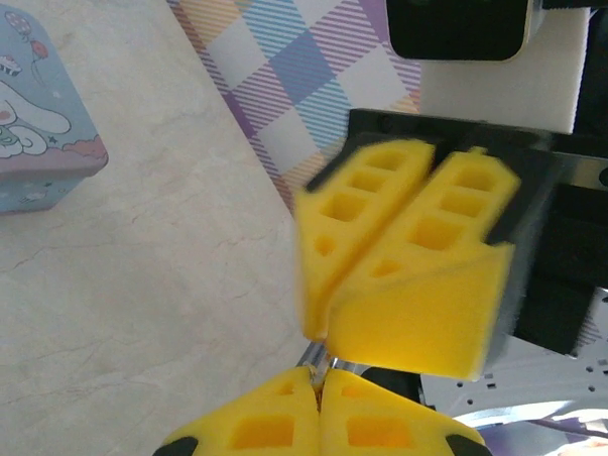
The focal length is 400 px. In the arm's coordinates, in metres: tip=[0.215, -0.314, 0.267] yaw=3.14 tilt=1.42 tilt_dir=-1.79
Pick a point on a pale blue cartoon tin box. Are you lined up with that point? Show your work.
Pale blue cartoon tin box: pixel (52, 148)
Spot straight below the gripper: (320, 393)
Error right in the picture ≈ -0.075 m
Error up in the picture ≈ 0.192 m
Picture right, in the arm's axes = (cos(yaw), sin(yaw)) = (cos(3.14), sin(3.14)) = (-1.000, 0.002)
Picture up, in the arm's axes = (-sin(yaw), cos(yaw)) = (-0.002, -1.000)
Move = error right · picture right + error up · picture up = -0.075 · (-1.000, 0.002) + 0.192 · (-0.002, -1.000) = (0.075, -0.192) m
New position = tip + move = (0.215, -0.314) + (0.075, -0.192) = (0.290, -0.506) m
Length of the move = √(0.075² + (-0.192)²) = 0.206 m
Lined up (within 0.02 m)? 0.206 ≥ 0.02, so no
